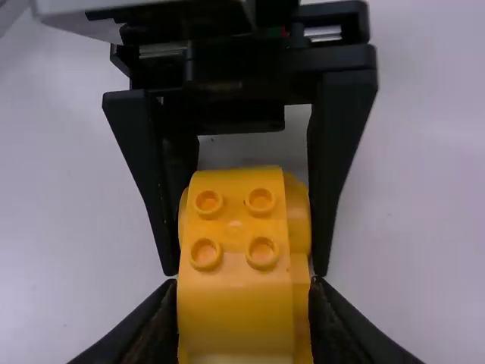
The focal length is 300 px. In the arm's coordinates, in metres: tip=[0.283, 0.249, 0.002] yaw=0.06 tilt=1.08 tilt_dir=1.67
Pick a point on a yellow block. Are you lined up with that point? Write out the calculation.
Yellow block: pixel (243, 286)
Spot straight below the gripper: (245, 294)
Error right in the picture ≈ 0.001 m
Error up in the picture ≈ -0.001 m
Picture right, in the arm's axes = (cos(yaw), sin(yaw)) = (cos(0.06), sin(0.06)) = (0.998, 0.060)
Picture up, in the arm's axes = (-sin(yaw), cos(yaw)) = (-0.060, 0.998)
Move = error right · picture right + error up · picture up = 0.001 · (0.998, 0.060) + (-0.001) · (-0.060, 0.998) = (0.001, -0.001) m
New position = tip + move = (0.283, 0.249) + (0.001, -0.001) = (0.284, 0.248) m
Distance to move = √(0.001² + (-0.001)²) = 0.001 m
Lined up (within 0.02 m)? 0.001 < 0.02, so yes
